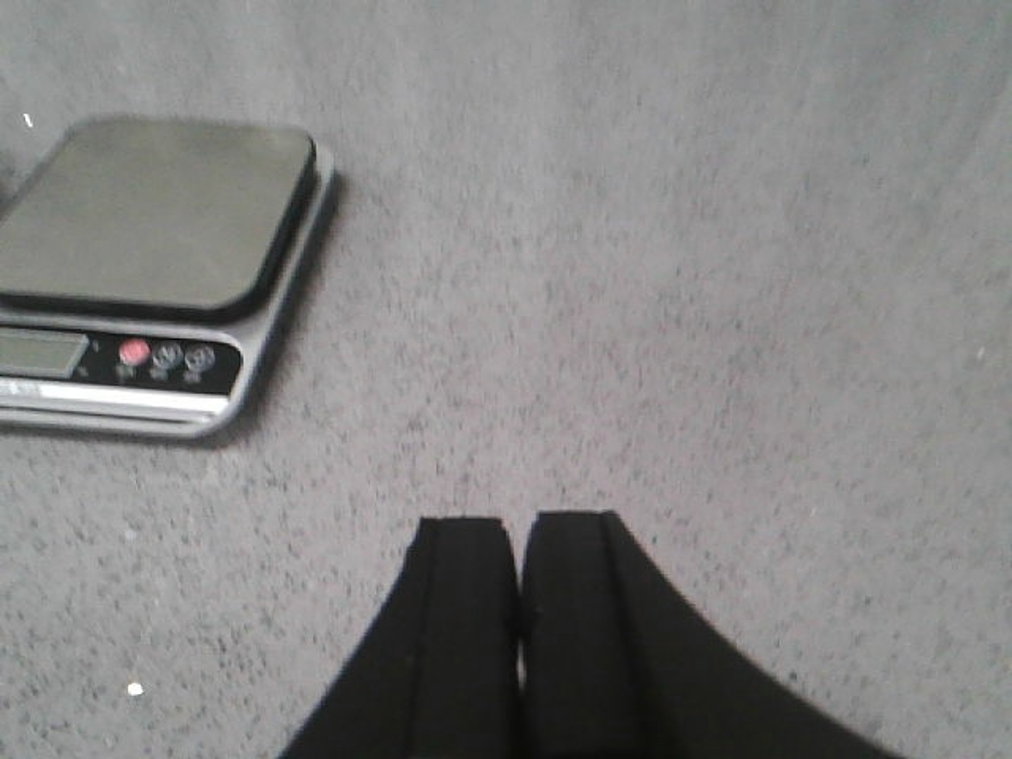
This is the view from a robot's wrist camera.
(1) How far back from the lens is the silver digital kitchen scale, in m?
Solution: approx. 0.358 m
